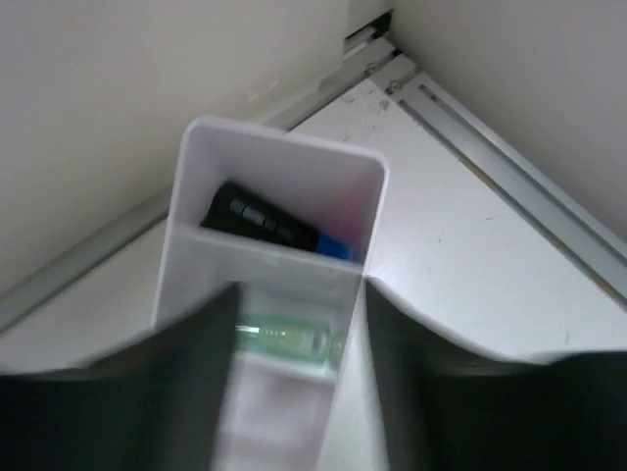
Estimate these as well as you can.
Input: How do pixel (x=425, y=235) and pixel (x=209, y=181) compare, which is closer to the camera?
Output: pixel (x=209, y=181)
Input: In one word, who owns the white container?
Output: Unknown
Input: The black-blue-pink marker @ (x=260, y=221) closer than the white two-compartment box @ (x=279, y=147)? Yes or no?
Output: no
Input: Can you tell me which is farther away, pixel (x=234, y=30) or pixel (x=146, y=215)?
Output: pixel (x=146, y=215)
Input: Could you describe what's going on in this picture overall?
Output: A white divided bin sits on a white surface in a corner with metal rails along the edges. One compartment holds a black marker-like object with a blue end, and another holds a clear greenish object. Dark, blurry gripper fingers reach in from the bottom of the view.
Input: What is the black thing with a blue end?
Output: It looks like a marker.
